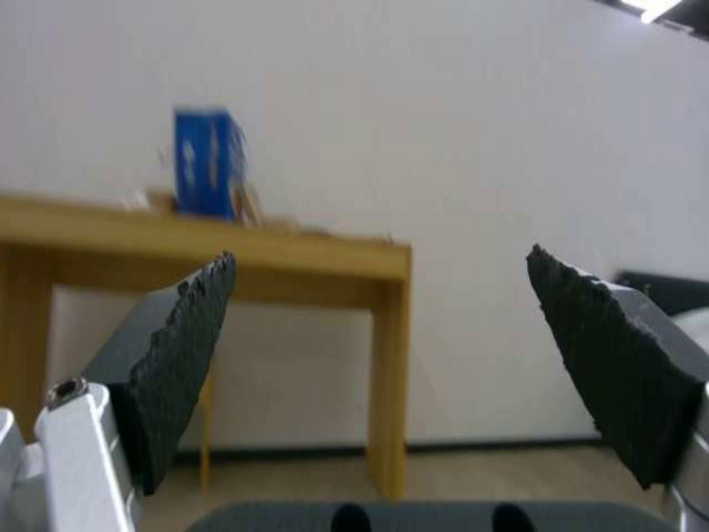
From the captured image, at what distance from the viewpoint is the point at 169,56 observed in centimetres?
162.6

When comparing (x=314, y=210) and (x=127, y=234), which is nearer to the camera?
(x=127, y=234)

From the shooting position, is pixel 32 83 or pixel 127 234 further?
pixel 32 83

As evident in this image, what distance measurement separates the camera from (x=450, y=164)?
196.2cm

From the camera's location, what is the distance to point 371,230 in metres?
1.846

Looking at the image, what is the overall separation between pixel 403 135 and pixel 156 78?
118.5cm

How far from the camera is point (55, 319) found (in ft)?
4.860

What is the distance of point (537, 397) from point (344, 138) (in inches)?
60.92

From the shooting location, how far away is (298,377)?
5.708ft

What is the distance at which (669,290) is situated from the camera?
2.299m

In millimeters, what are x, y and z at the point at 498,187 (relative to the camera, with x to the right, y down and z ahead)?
(794, -336, 2032)

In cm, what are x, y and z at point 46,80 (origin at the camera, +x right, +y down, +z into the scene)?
(-129.4, -58.3, 149.3)

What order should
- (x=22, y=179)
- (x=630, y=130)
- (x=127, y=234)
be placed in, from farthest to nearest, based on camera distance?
(x=630, y=130)
(x=22, y=179)
(x=127, y=234)

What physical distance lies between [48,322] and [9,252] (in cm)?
31.3

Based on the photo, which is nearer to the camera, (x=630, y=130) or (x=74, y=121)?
(x=74, y=121)

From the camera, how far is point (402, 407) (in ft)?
4.611

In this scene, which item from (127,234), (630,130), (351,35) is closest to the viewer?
(127,234)

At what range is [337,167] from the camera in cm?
181.0

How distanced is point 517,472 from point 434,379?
51.4 centimetres

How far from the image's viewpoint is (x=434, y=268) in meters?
1.926

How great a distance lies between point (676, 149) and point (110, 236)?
125.41 inches

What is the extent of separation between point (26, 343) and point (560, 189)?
2.583 meters

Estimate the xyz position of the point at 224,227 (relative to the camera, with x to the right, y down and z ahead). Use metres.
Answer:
(-0.470, -0.104, 1.275)
